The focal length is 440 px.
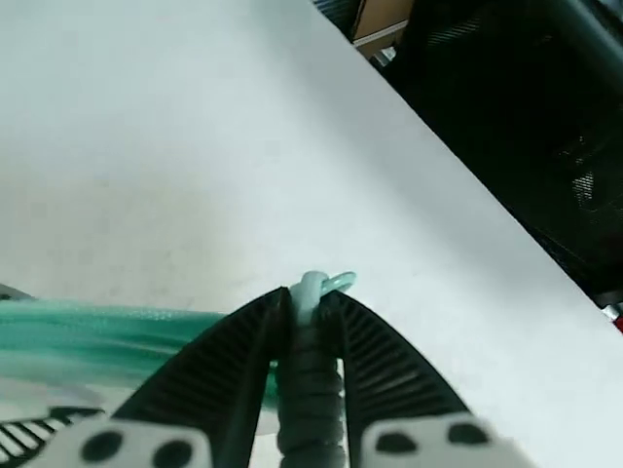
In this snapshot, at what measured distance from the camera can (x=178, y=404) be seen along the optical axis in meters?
0.09

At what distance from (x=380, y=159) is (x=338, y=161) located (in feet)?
0.13

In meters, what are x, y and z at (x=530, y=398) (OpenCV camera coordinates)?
(0.168, 0.132, 0.356)

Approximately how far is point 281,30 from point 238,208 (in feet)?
0.57

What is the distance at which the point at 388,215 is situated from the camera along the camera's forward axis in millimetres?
369

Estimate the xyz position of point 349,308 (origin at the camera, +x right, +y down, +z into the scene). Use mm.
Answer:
(8, 22, 128)

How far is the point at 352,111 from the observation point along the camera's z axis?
1.270ft

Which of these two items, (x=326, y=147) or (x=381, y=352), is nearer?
(x=381, y=352)

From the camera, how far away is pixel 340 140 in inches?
14.77

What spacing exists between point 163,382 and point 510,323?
13.54 inches

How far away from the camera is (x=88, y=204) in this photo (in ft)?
0.99

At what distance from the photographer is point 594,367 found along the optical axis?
15.07 inches

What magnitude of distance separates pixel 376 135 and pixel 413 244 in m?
0.10

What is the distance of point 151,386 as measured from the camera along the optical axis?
3.56 inches

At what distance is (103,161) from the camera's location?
1.026 ft

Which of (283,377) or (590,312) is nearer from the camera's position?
(283,377)
